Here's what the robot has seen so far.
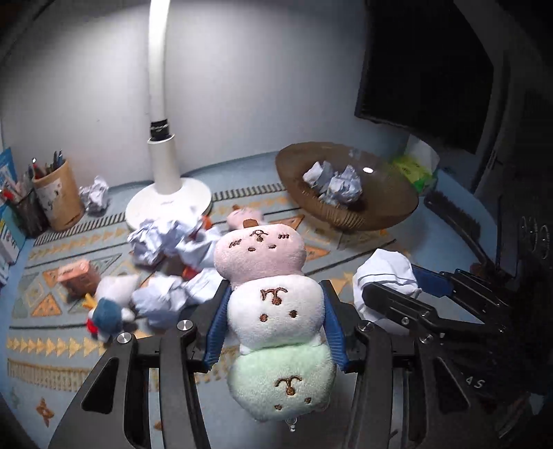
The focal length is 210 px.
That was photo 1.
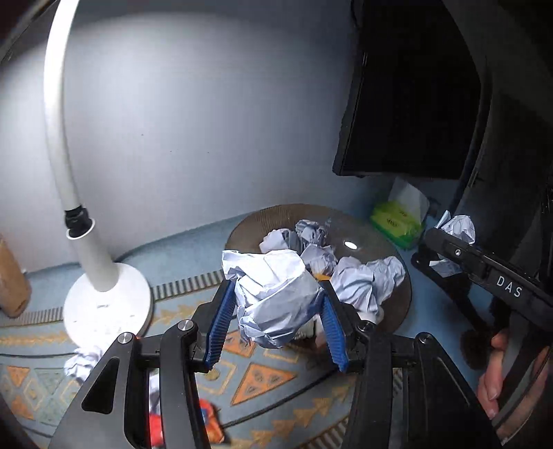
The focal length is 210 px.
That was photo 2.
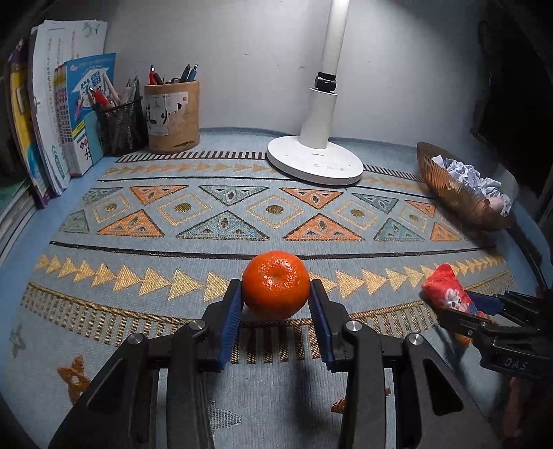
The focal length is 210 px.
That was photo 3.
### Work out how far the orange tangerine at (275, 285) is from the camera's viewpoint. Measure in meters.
about 0.105 metres

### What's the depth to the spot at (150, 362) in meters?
about 0.060 metres

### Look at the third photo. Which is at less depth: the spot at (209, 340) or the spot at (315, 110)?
the spot at (209, 340)

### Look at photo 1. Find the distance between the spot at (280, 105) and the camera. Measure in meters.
about 0.398 metres

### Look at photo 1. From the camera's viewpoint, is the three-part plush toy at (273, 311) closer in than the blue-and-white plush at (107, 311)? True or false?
true

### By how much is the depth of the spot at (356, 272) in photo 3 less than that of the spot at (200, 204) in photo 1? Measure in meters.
0.151 metres

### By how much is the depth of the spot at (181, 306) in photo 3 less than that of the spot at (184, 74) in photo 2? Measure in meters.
0.068 metres

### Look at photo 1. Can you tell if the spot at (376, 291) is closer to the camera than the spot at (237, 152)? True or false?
true

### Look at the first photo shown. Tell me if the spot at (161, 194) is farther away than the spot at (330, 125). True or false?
false

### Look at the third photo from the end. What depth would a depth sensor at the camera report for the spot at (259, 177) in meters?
about 0.439 metres

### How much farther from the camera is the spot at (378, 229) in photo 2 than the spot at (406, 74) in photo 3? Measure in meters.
0.209 metres

